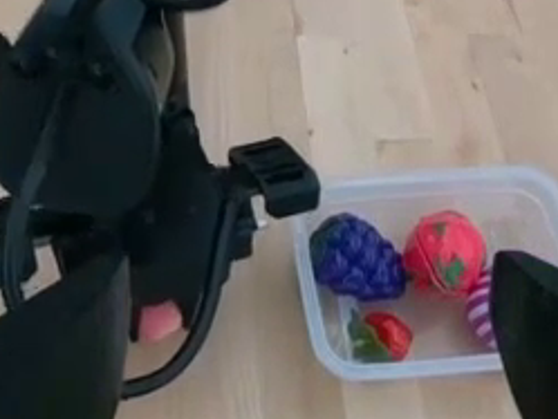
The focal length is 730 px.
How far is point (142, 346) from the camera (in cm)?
42.9
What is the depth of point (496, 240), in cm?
47.9
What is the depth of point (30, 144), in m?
0.244
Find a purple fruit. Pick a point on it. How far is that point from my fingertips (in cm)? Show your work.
Where the fingertips would meet: at (308, 281), depth ≈ 10.9 cm
Purple fruit: at (352, 254), depth ≈ 42.3 cm
Ahead = object depth - fingertip depth = 42.3 - 10.9 = 31.4 cm
Right of the fingertips ≈ 5.7 cm
Down from the fingertips ≈ 3.8 cm
Total distance = √(ahead² + right² + down²) = √(31.4² + 5.7² + 3.8²) = 32.1 cm
